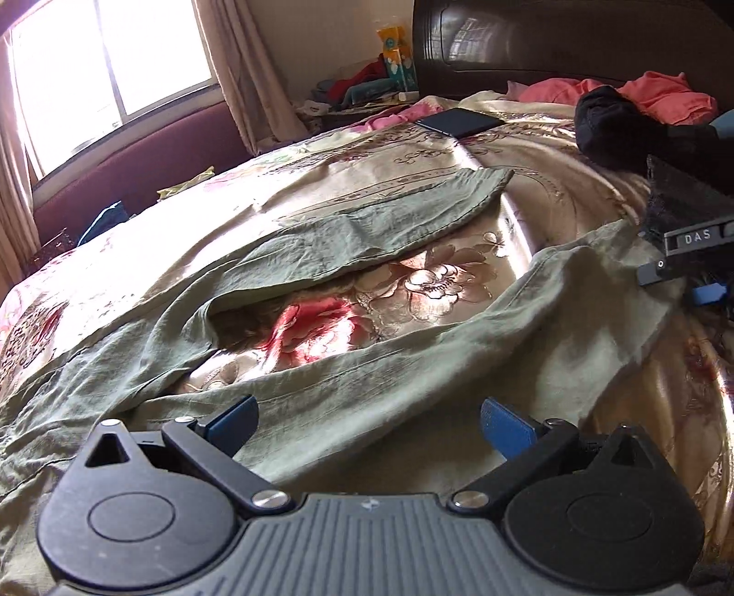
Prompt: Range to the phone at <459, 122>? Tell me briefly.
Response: Looks like 79.5 cm.

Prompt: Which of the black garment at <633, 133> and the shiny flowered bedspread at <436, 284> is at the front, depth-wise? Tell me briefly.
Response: It looks like the shiny flowered bedspread is nearer.

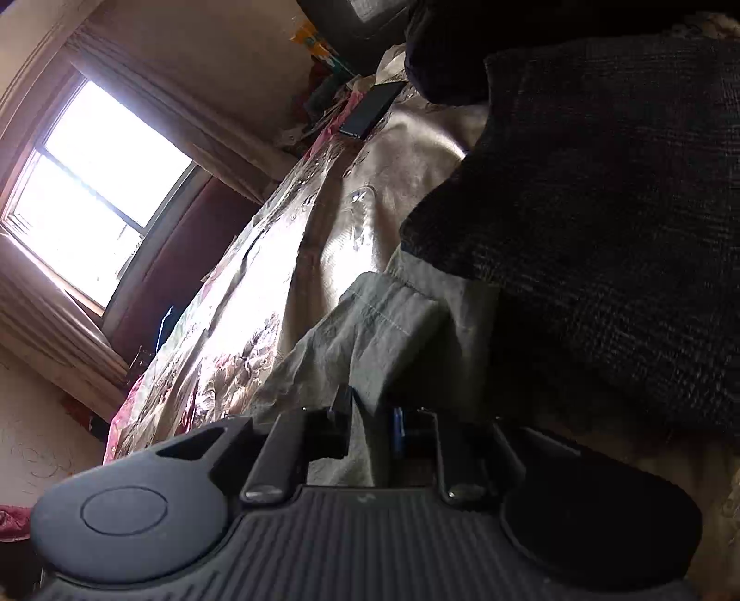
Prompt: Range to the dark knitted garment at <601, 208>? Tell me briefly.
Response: Looks like 11.0 cm.

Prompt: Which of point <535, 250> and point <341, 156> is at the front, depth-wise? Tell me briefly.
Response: It looks like point <535, 250> is nearer.

